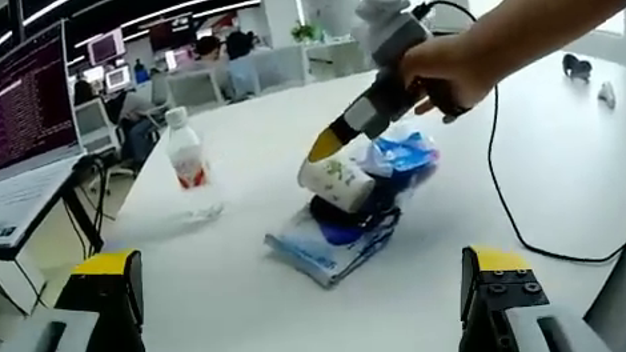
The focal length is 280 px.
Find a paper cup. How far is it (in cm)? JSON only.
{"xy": [337, 179], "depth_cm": 33.8}
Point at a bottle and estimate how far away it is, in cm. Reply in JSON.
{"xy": [187, 155], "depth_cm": 38.0}
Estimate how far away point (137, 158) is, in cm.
256.1
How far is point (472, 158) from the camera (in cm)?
42.3
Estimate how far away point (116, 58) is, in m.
2.84
